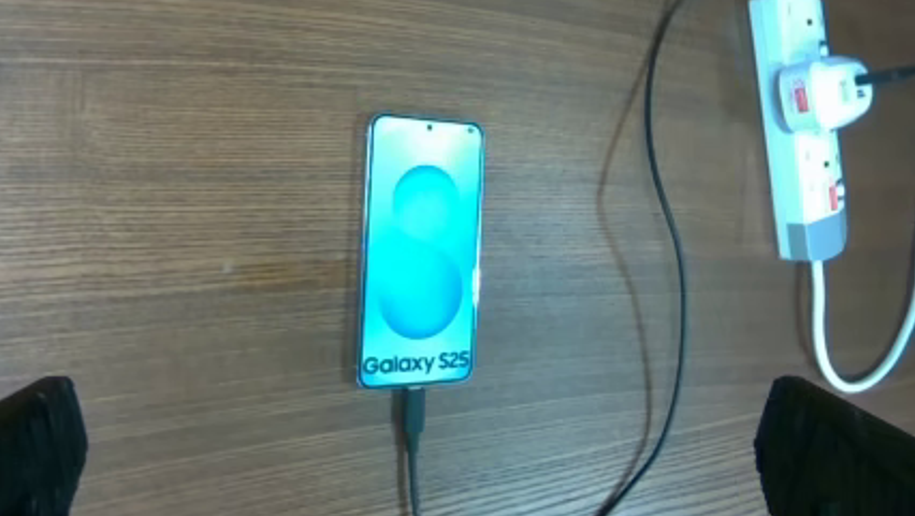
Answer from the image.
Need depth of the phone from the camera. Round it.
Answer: 38 centimeters
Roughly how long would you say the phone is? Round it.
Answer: 14 centimeters
